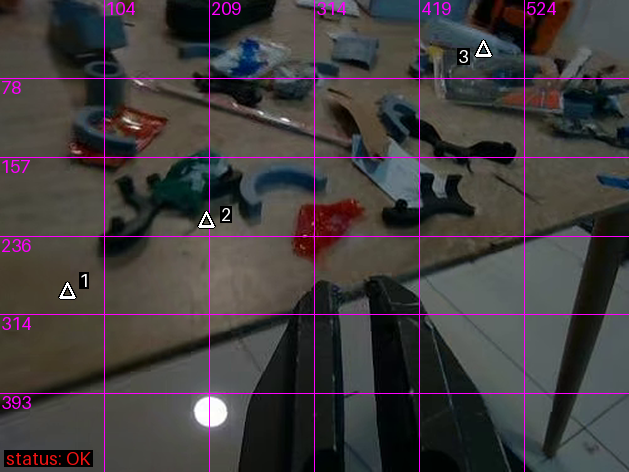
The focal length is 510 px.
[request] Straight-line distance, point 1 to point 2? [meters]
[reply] About 0.10m.
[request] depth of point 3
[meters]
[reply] 0.68m, roughly.
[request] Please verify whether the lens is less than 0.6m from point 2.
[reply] Yes.
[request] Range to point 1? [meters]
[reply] Somewhere near 0.27m.
